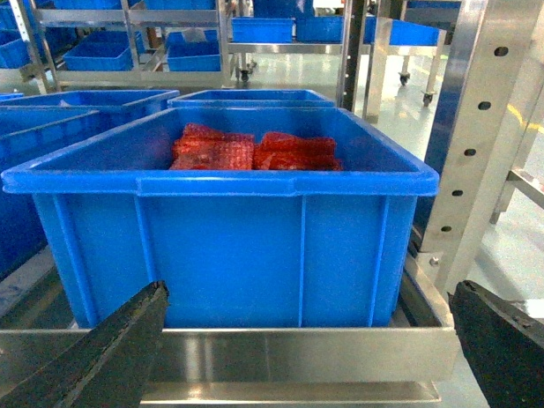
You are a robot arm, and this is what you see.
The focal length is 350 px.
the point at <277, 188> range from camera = 10.5 inches
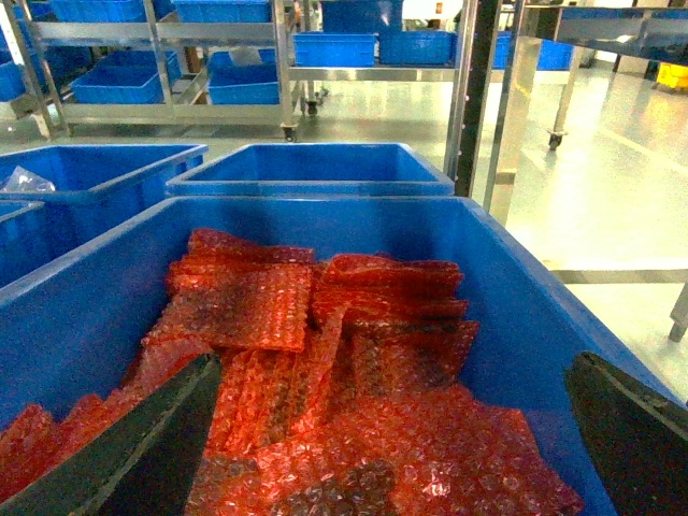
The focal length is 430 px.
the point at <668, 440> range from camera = 2.9 inches
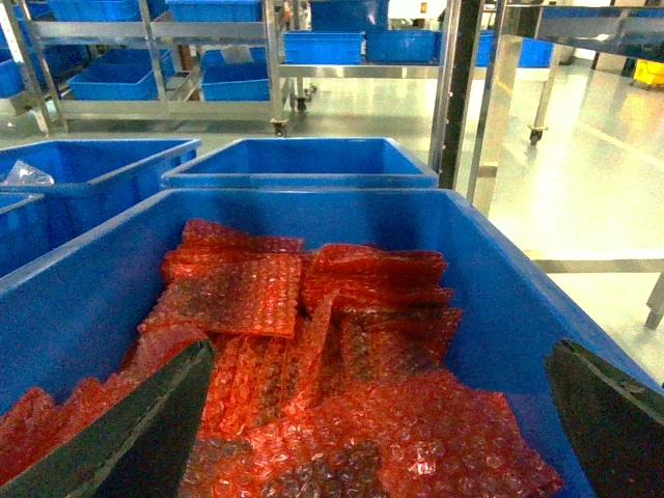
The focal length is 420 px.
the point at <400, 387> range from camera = 10.4 inches
